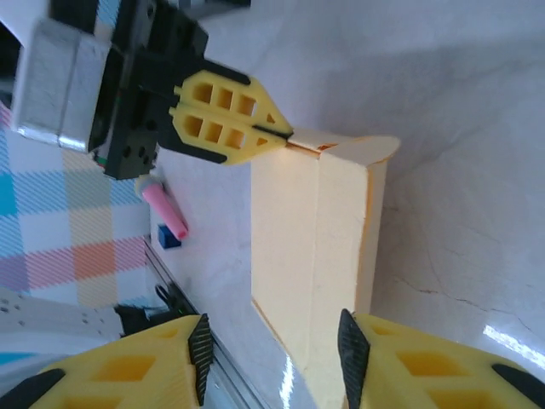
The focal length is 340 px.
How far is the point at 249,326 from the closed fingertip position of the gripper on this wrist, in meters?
0.34

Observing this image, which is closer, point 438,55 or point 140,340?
point 140,340

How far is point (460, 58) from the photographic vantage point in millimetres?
174

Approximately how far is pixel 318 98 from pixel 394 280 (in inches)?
5.88

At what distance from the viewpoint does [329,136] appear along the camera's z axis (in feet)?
0.60

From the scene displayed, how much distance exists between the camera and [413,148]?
7.97 inches

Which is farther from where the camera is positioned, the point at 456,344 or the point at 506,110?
the point at 506,110

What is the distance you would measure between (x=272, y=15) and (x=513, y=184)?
0.25 metres

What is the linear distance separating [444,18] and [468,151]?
0.07m

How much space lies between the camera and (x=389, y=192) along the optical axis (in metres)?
0.22

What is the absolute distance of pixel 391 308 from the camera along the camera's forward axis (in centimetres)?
23.0

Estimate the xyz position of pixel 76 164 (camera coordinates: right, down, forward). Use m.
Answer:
(-0.409, -0.088, 0.706)

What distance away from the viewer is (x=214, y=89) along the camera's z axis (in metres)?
0.17

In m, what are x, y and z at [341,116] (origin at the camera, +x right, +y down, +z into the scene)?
(0.055, -0.066, 0.248)

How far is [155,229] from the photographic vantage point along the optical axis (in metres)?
0.74

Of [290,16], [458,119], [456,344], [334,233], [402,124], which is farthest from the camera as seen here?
[290,16]

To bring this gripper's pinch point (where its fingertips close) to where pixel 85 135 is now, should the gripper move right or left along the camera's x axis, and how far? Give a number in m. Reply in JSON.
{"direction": "left", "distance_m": 0.067}

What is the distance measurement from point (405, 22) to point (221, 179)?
0.28m

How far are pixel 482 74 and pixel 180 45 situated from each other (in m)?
0.17

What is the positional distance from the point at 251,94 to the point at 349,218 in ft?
0.28

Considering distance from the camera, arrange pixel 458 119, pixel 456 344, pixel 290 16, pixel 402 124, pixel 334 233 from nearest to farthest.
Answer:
pixel 456 344 < pixel 334 233 < pixel 458 119 < pixel 402 124 < pixel 290 16

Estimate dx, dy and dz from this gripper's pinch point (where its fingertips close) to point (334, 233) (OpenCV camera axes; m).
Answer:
(0.029, -0.022, 0.065)

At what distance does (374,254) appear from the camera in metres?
0.15

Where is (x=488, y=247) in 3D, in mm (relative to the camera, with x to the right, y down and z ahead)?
(115, 22, 173)

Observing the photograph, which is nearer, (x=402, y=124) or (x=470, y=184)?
(x=470, y=184)

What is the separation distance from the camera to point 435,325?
20.2cm

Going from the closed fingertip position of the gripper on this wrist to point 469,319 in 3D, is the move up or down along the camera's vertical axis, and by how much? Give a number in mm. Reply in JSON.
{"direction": "down", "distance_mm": 28}
